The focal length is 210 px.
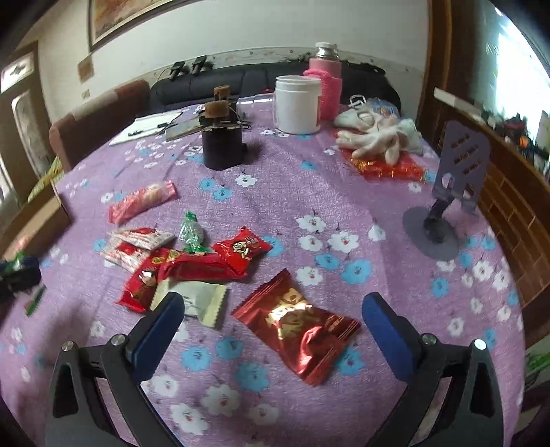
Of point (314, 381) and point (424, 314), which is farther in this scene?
point (424, 314)

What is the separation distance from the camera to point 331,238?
19.2 centimetres

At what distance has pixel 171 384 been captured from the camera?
10.6 cm

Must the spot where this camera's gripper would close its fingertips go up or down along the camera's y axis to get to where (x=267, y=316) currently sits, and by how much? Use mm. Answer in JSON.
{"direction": "down", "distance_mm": 23}

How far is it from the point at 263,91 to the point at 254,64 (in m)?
0.315

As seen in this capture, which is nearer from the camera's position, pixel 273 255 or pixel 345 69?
pixel 273 255

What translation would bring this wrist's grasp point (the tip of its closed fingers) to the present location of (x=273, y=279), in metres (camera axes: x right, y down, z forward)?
(-0.002, 0.001, 0.034)

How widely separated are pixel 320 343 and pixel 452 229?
212mm

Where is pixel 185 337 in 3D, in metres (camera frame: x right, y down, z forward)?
(-0.065, 0.078, 0.132)

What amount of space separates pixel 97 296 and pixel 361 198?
30.2 cm

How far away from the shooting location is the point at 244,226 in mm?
206

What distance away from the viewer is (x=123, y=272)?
0.555ft

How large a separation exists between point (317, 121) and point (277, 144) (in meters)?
0.120

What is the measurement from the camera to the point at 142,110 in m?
1.307

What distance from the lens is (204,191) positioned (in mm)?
248

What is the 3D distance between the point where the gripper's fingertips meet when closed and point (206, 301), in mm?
54

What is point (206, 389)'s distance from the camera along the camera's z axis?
4.19 inches

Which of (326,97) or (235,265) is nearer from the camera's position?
(235,265)

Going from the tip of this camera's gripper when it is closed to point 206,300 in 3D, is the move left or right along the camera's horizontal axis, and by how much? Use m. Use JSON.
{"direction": "left", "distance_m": 0.050}

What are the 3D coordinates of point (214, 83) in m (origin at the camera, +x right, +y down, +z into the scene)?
(-0.402, -1.005, 1.138)

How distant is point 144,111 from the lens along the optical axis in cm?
132.3

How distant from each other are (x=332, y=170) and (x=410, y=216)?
4.47 inches

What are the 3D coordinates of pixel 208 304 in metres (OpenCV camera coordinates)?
(-0.047, 0.053, 0.142)

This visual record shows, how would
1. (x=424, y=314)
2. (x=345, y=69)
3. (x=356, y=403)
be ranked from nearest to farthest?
(x=356, y=403) < (x=424, y=314) < (x=345, y=69)

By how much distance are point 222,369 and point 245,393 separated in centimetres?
2.3

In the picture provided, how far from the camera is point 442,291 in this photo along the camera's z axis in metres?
0.144

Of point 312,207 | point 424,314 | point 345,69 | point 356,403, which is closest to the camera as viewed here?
point 356,403
